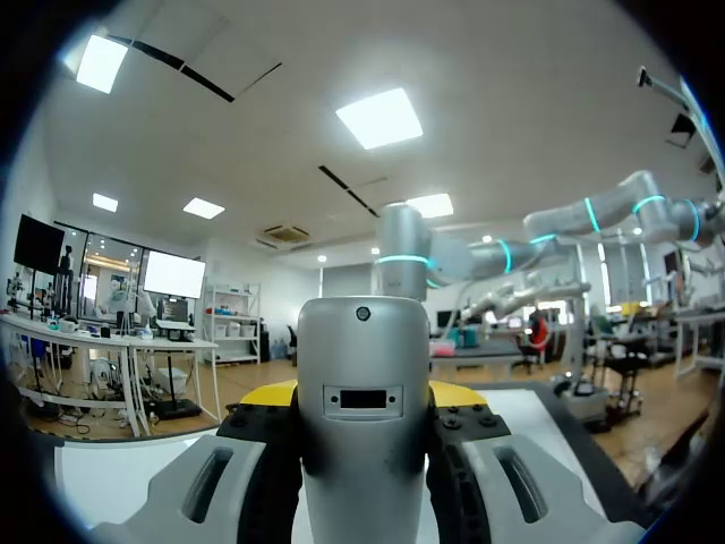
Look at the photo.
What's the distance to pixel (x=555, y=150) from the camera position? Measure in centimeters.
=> 171.0 centimeters.
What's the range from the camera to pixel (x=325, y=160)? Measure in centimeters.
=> 234.2 centimeters.
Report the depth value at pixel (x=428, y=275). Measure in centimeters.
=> 49.0 centimeters.
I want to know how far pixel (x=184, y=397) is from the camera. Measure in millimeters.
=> 1902 millimeters.
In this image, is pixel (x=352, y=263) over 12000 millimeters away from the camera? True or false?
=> False.
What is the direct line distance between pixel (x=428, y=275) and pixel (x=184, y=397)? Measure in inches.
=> 116.9 inches.
